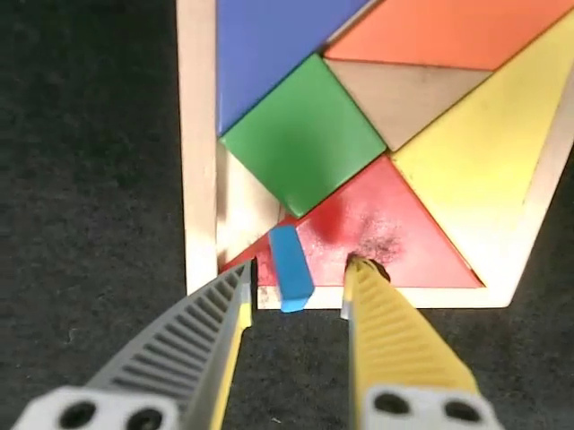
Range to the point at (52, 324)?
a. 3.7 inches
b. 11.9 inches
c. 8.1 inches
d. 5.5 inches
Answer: d. 5.5 inches
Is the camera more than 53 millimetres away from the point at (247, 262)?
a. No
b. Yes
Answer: b. Yes
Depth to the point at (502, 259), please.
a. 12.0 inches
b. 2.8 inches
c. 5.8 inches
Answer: c. 5.8 inches
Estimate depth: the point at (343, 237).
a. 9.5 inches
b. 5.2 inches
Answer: b. 5.2 inches
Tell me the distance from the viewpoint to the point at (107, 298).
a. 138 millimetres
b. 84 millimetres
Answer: a. 138 millimetres
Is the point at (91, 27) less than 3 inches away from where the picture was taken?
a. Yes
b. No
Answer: b. No
